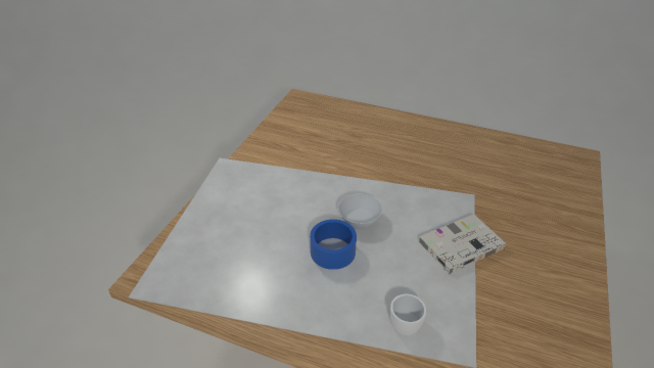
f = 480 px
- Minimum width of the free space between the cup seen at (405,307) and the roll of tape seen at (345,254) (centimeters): 13.4 centimetres
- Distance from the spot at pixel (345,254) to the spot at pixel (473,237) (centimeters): 27.5 centimetres
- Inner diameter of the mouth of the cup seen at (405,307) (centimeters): 5.4 centimetres
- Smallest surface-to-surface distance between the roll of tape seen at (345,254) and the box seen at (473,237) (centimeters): 13.6 centimetres
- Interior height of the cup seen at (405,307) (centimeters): 4.0 centimetres
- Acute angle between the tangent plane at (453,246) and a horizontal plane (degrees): 0°
